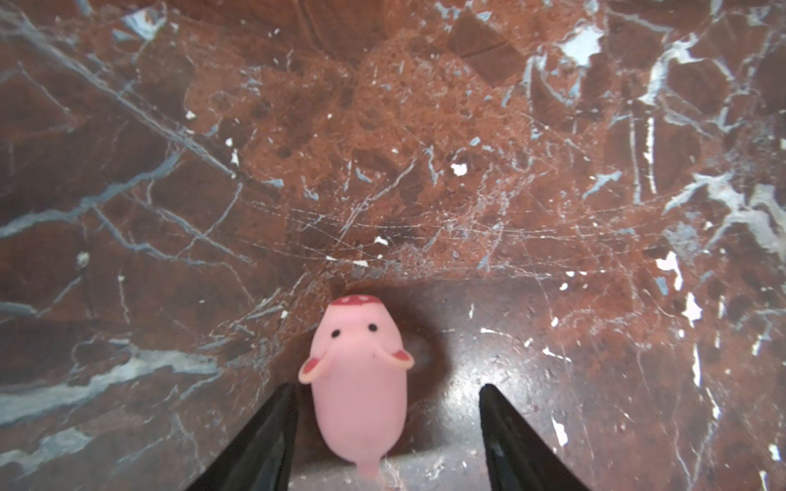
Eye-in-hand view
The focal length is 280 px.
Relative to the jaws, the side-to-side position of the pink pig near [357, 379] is 10 millimetres to the left.
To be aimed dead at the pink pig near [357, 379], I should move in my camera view up.
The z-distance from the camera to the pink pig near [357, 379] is 81 millimetres.
